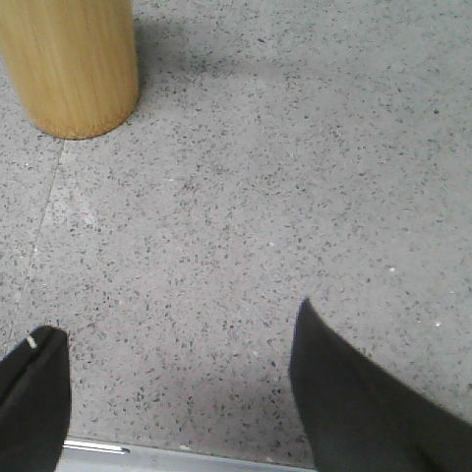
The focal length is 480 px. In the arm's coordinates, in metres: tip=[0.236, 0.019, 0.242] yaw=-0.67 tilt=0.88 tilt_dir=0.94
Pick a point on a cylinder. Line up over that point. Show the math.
Cylinder: pixel (58, 59)
Going straight down, the gripper lands at: (194, 429)
Error right in the image ~ -0.064 m
Error up in the image ~ 0.176 m
Image right, in the arm's axes = (cos(yaw), sin(yaw)) = (cos(-0.67), sin(-0.67)) = (0.784, -0.621)
Image up, in the arm's axes = (-sin(yaw), cos(yaw)) = (0.621, 0.784)
Move = error right * image right + error up * image up = -0.064 * (0.784, -0.621) + 0.176 * (0.621, 0.784) = (0.059, 0.178) m
Target = tip + move = (0.236, 0.019) + (0.059, 0.178) = (0.295, 0.197) m
Distance to move = sqrt(0.059**2 + 0.178**2) = 0.188 m
Lined up before the move (within 0.02 m)? 0.188 >= 0.02, so no
